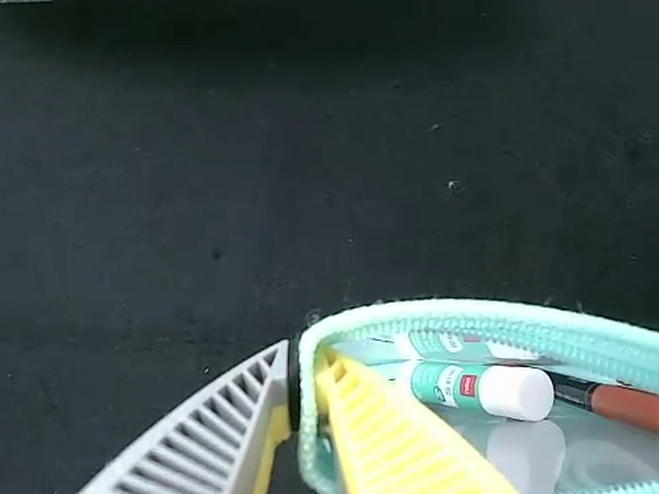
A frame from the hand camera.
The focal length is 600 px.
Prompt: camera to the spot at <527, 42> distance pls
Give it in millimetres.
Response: 344 millimetres

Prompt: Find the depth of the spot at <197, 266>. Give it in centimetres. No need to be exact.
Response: 31 centimetres

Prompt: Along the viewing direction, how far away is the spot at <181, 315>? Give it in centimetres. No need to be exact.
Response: 30 centimetres

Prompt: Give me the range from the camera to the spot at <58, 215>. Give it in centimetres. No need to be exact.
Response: 33 centimetres

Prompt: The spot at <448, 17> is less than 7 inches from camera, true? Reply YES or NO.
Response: NO

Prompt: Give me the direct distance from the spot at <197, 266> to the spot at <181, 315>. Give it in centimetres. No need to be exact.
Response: 3 centimetres

